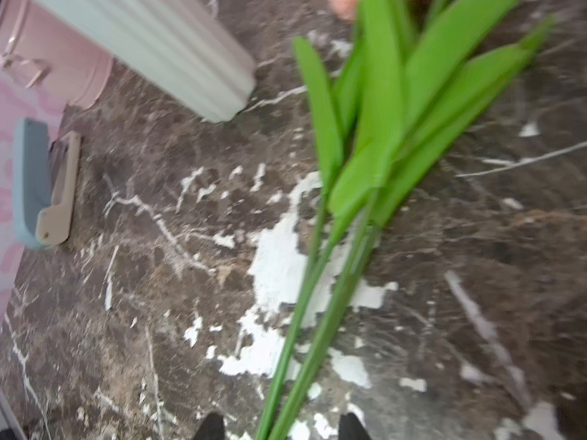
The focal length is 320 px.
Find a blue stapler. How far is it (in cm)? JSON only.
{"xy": [42, 192], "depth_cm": 39.0}
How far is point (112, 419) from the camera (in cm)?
28.4
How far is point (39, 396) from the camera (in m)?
0.375
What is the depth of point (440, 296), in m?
0.152
